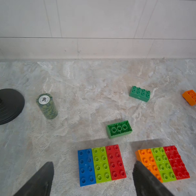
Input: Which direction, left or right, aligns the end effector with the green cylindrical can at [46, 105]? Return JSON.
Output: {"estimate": "left"}
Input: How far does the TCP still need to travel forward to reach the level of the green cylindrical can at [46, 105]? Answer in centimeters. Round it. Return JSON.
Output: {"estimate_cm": 17}
